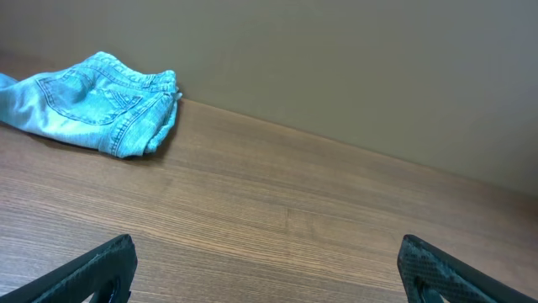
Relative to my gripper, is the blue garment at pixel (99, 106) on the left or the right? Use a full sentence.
With respect to the fingers, the blue garment at pixel (99, 106) is located on the left.
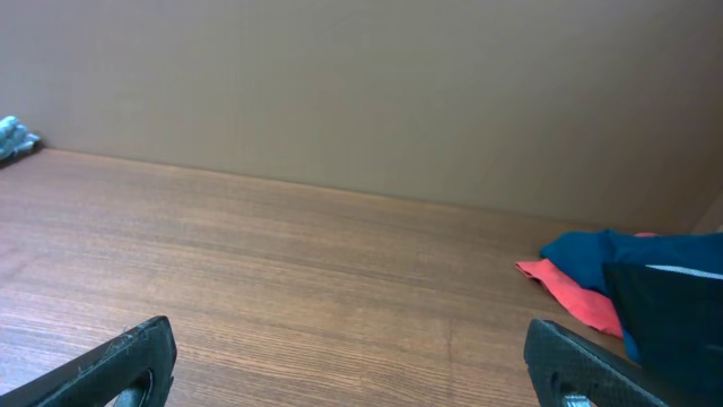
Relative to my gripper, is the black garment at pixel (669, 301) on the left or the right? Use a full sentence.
With respect to the fingers, the black garment at pixel (669, 301) is located on the right.
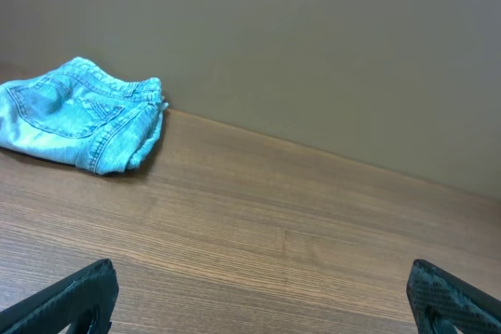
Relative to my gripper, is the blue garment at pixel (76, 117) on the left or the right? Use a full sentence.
With respect to the fingers, the blue garment at pixel (76, 117) is located on the left.
